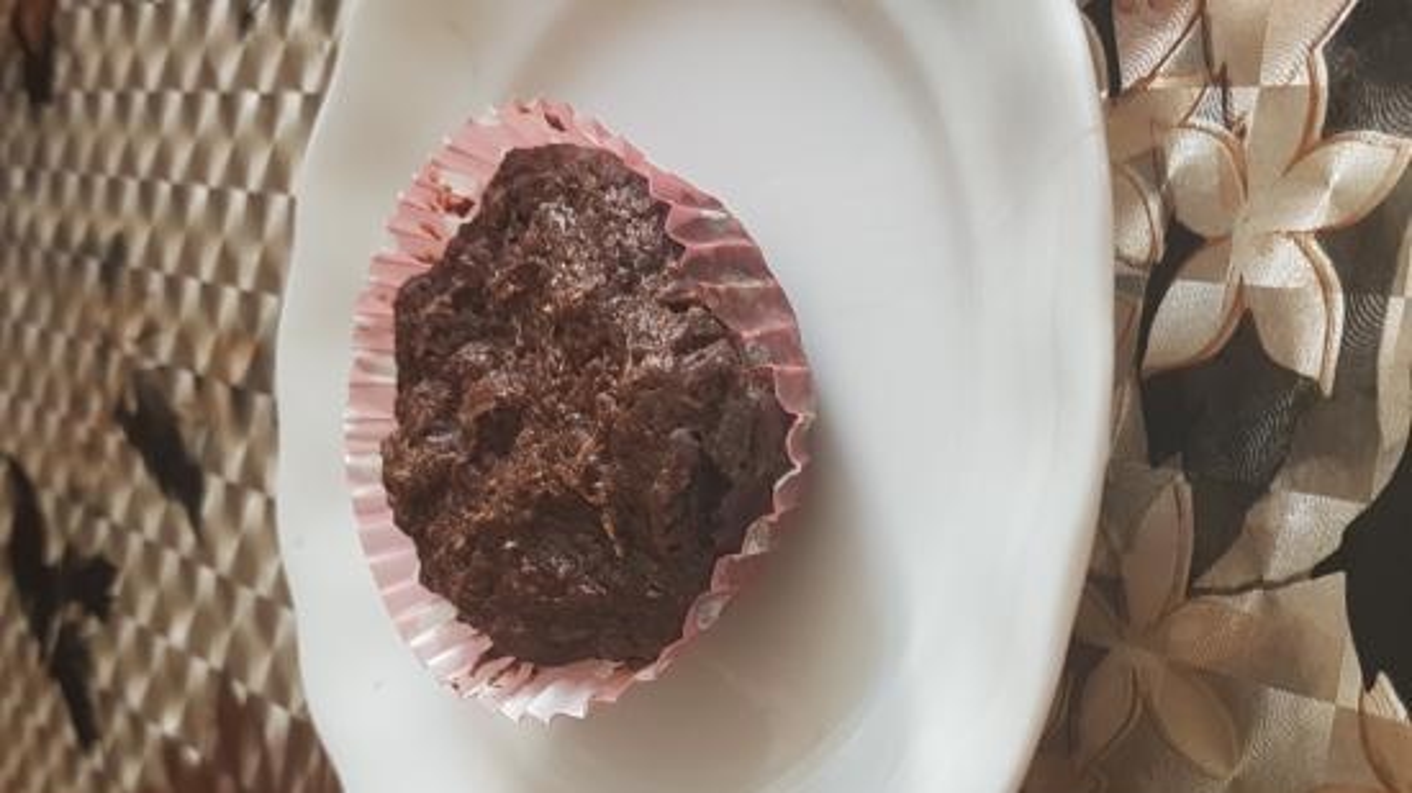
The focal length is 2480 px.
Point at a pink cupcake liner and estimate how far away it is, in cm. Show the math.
Position in the image: (376, 399)
Edges: (499, 712), (596, 121)
Size in pixels = √((596 − 499)² + (712 − 121)²) = 599 px
Physical size ≈ 7.5 cm
Depth = focal length × physical size / size in pixels = 2480 × 7.5 / 599 = 31.1 cm
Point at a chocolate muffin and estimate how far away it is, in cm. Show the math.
Position in the image: (573, 417)
Edges: (548, 150), (599, 658)
Size in pixels = √((599 − 548)² + (658 − 150)²) = 511 px
Physical size ≈ 6.0 cm
Depth = focal length × physical size / size in pixels = 2480 × 6.0 / 511 = 29.1 cm
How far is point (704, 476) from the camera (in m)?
0.280
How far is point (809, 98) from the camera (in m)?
0.297
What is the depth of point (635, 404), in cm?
28.1
